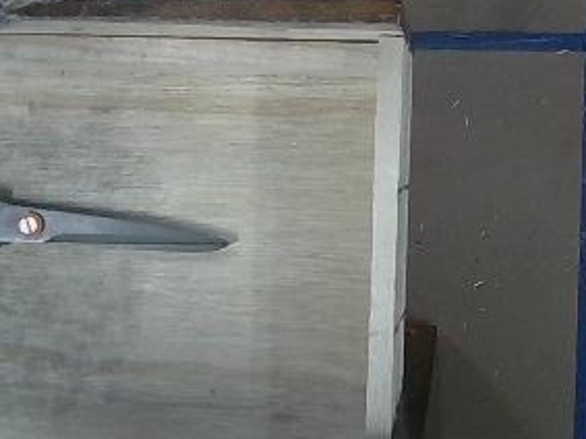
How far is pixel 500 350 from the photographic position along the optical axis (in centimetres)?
51.5

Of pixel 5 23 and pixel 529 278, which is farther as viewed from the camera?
pixel 529 278

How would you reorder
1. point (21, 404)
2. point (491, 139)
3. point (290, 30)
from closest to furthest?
point (290, 30), point (21, 404), point (491, 139)

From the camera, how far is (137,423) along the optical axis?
1.364ft

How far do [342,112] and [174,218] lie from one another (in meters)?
0.08

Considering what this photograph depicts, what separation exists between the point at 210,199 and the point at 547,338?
21.2 centimetres

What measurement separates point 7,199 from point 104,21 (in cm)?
11.0

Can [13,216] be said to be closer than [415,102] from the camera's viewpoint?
Yes

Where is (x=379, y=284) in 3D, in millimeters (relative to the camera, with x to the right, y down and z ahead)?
(31, 24, 348)

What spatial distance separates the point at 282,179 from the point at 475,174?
0.483 ft

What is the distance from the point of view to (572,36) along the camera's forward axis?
0.49 m

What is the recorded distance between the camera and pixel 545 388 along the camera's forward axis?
51.3cm

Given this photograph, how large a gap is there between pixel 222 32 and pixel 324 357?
140mm

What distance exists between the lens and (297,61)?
0.37 meters

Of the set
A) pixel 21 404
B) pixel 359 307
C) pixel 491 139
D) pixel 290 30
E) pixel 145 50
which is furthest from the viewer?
pixel 491 139

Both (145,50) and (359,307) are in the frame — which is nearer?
(145,50)

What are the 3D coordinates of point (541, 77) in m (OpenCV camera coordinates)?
(0.131, -0.075, 0.494)

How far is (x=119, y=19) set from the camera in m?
0.34

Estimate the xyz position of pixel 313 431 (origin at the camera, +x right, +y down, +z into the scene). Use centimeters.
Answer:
(0.9, 8.7, 40.3)

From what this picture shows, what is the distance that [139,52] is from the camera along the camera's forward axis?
370mm

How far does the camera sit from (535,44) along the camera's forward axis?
1.616ft

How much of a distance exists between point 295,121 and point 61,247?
111 mm

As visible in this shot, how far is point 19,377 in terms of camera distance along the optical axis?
42.4cm
